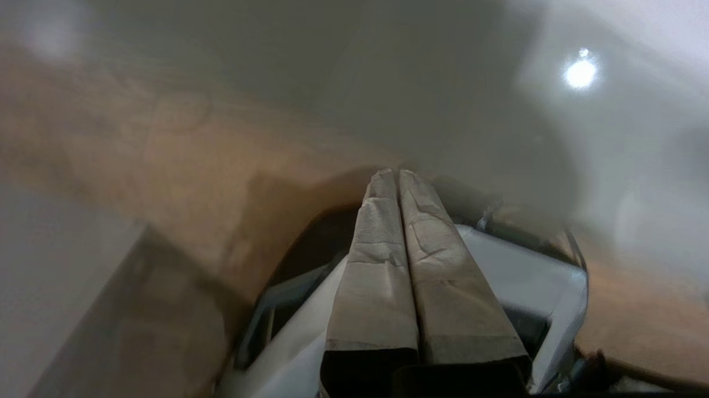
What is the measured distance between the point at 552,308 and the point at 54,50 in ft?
2.778

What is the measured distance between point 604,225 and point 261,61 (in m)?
0.799

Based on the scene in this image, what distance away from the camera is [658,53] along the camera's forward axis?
0.683 metres

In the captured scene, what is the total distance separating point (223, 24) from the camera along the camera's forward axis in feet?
1.915

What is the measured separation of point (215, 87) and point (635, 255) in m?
0.991

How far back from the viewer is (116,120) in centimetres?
62.7

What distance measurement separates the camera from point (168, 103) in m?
0.624

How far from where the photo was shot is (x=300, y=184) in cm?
71.3

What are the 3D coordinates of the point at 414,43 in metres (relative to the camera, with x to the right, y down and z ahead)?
(0.100, -0.257, 0.626)

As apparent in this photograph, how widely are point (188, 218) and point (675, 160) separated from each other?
3.284 feet

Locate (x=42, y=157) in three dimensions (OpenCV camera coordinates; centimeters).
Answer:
(-51.7, -6.9, 63.9)

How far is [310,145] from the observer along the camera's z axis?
68.4 centimetres

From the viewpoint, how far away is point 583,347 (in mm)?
1015

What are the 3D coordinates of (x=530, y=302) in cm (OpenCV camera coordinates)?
(26.4, 15.6, 56.2)

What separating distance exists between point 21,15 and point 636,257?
1.268 m

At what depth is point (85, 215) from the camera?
2.221 ft

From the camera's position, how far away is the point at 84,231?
661mm

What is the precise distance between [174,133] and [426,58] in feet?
1.454
